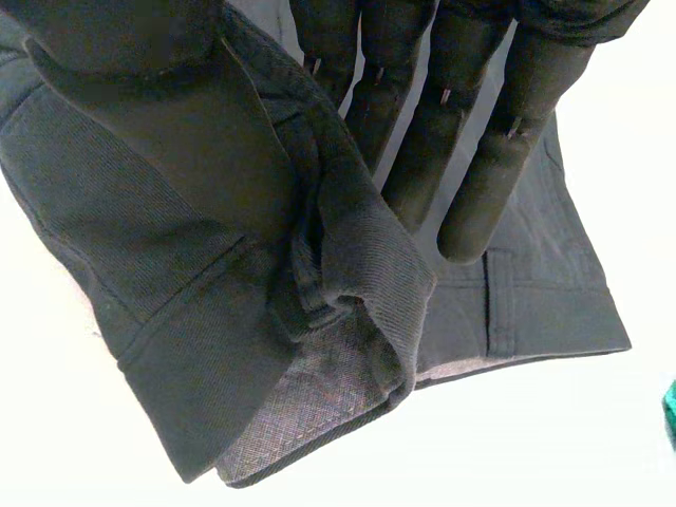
the spot at pixel [614, 468] or the spot at pixel [603, 93] farther away = spot at pixel [603, 93]
the spot at pixel [575, 212] depth from viewpoint (meters) = 0.322
straight-line distance the spot at pixel [639, 426] to the spot at pixel [603, 210] (meters) = 0.180
range offset the spot at pixel [603, 210] behind the spot at pixel [605, 345] (meters) = 0.082
Euclidean the spot at pixel [603, 93]–the spot at pixel [575, 212] (meters) = 0.242
straight-line distance the spot at pixel [614, 468] to the spot at pixel [605, 345] (meters) = 0.077
sensor-to-spot at pixel [579, 142] distance (meters) = 0.386
estimated depth of the spot at pixel [639, 426] (meters) = 0.287
